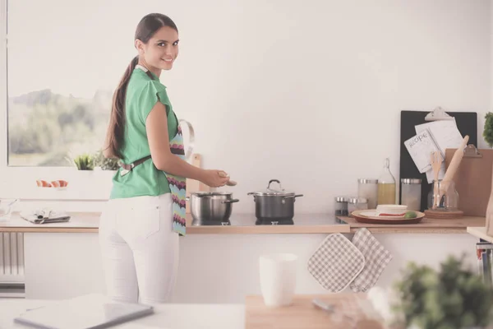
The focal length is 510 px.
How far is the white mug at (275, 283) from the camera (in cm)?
111.8
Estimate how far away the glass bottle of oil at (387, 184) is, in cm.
298.4
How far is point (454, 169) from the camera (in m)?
2.830
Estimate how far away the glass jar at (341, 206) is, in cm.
292.6
